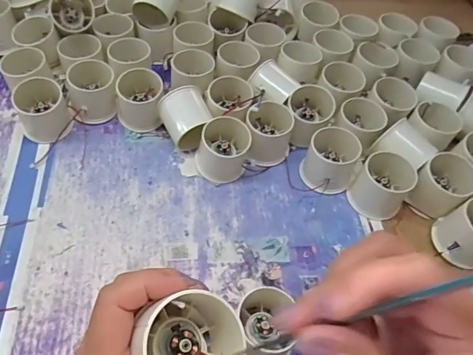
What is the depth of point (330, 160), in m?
0.420
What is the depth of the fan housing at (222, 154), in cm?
45.1
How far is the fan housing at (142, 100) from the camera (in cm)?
48.2
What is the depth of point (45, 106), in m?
0.437
